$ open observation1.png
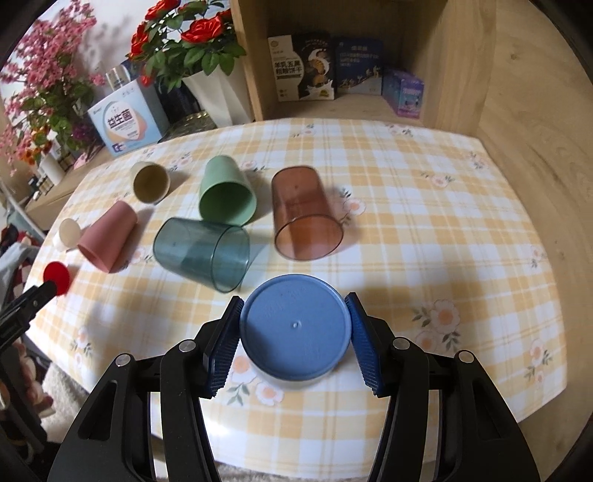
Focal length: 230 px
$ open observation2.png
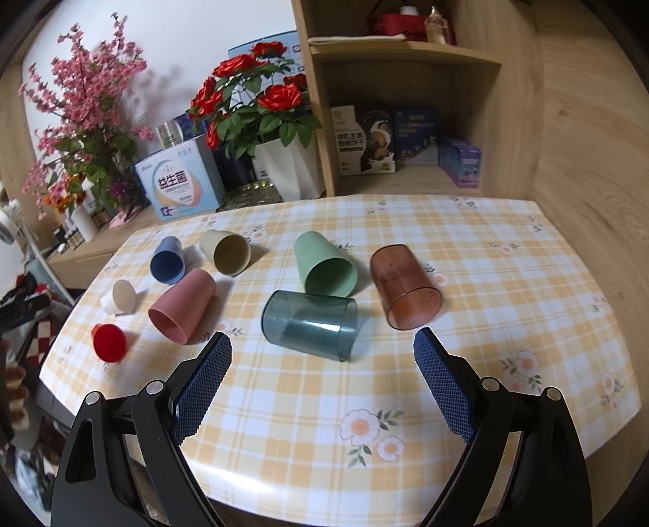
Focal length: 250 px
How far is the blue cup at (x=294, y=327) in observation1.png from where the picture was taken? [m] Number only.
0.096
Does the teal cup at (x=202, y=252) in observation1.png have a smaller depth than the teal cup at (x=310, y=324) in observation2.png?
yes
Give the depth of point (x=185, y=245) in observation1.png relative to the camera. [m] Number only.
0.204
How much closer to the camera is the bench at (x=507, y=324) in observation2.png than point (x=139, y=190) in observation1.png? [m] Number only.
0.067
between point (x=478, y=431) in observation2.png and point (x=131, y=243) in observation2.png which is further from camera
point (x=131, y=243) in observation2.png
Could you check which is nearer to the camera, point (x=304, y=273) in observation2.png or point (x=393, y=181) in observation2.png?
point (x=304, y=273) in observation2.png
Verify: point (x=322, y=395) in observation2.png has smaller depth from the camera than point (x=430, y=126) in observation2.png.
yes
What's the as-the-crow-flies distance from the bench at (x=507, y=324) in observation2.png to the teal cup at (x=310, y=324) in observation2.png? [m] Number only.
0.254
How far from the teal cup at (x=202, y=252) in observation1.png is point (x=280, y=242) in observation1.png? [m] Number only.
0.075
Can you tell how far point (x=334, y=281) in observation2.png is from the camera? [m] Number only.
0.354
